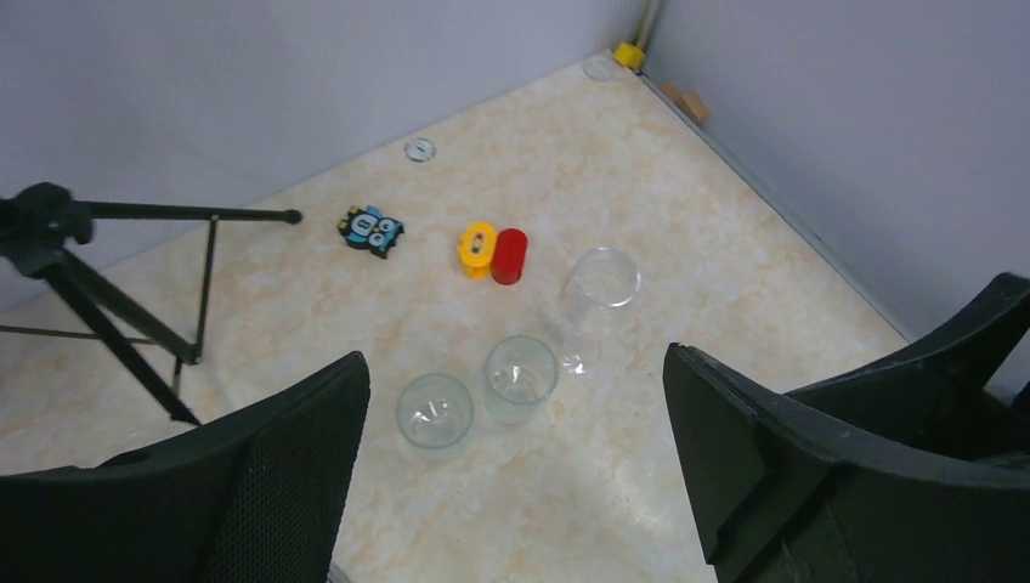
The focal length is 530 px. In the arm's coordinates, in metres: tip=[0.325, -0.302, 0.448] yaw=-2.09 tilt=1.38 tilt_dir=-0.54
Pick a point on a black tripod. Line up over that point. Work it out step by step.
Black tripod: at (44, 218)
Spot straight below the gripper: (482, 518)
Gap right in the image ≈ -0.288 m
Gap up in the image ≈ 0.142 m
Image right, in the arm's axes = (cos(yaw), sin(yaw)) = (cos(-2.09), sin(-2.09)) = (-0.496, -0.868)
Image up, in the arm's axes = (-sin(yaw), cos(yaw)) = (0.868, -0.496)
Move = gap right × image right + gap up × image up = -0.288 × (-0.496, -0.868) + 0.142 × (0.868, -0.496) = (0.266, 0.180) m
New position = tip + move = (0.325, -0.302) + (0.266, 0.180) = (0.591, -0.122) m
Distance to move = √(0.266² + 0.180²) = 0.321 m
Lined up to begin with (within 0.02 m)? 0.321 ≥ 0.02, so no
